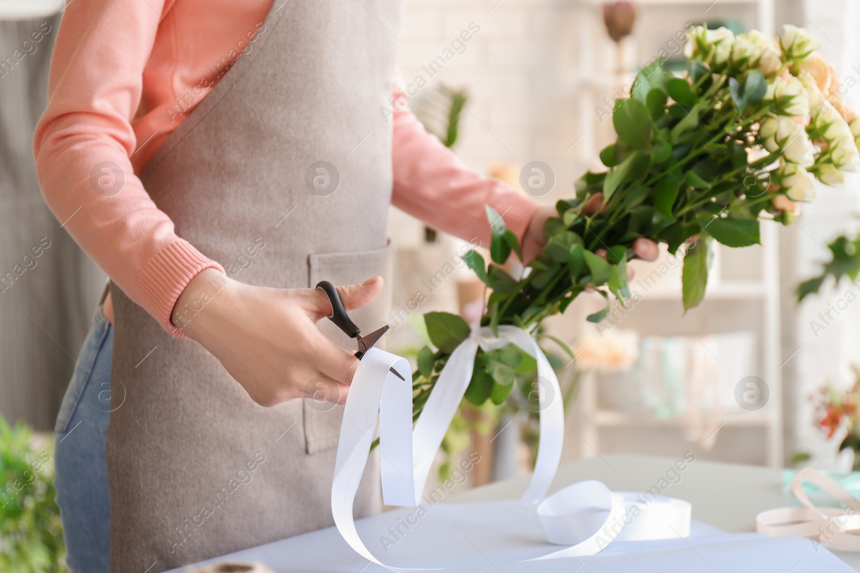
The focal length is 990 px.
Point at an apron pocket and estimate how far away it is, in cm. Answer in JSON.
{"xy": [361, 317], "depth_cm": 98.5}
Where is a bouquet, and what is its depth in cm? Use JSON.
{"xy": [664, 190], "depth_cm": 94.8}
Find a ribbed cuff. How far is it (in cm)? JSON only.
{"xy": [170, 280], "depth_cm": 79.0}
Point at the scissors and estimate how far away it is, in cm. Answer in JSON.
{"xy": [350, 325], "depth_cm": 79.0}
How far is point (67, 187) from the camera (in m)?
0.828
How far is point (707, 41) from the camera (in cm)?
95.7
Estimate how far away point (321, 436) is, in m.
0.960
